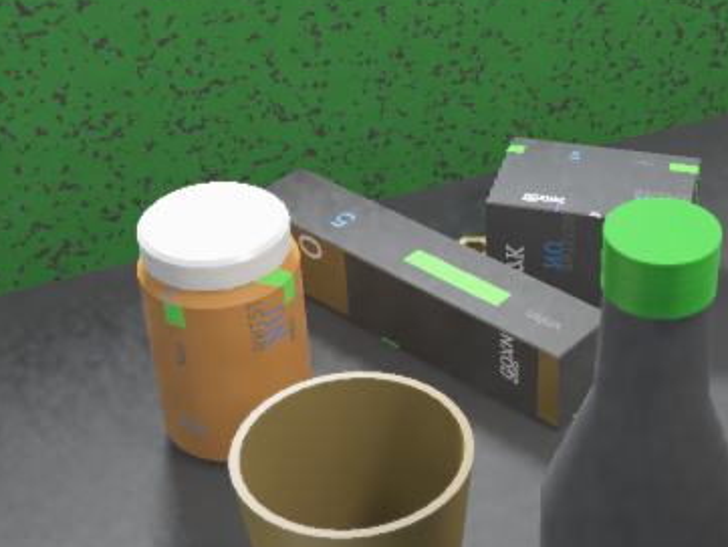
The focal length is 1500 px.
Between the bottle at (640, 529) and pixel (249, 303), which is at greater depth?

pixel (249, 303)

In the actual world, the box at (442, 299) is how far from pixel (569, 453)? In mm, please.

258 mm

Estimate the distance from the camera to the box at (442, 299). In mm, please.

668 mm

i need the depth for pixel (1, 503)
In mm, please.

644 mm

